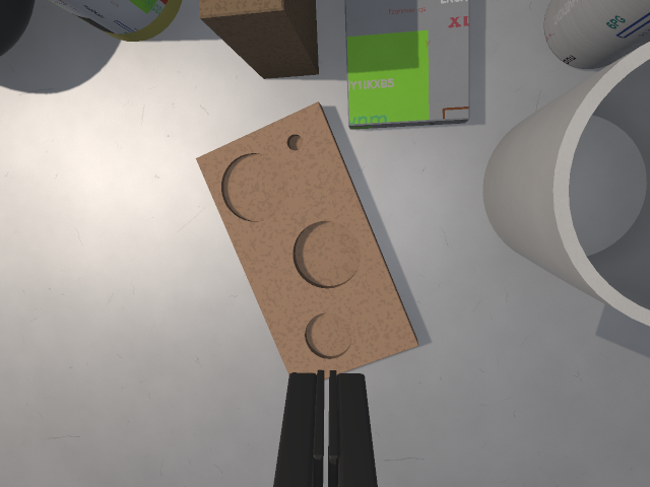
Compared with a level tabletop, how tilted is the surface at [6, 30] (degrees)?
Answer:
76
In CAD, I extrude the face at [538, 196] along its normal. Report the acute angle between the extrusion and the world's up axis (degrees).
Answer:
89
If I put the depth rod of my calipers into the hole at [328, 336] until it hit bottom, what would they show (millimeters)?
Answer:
5
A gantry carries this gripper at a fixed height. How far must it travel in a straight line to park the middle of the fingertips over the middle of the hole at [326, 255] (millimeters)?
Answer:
25
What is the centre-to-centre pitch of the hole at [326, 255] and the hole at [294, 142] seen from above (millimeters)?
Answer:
72
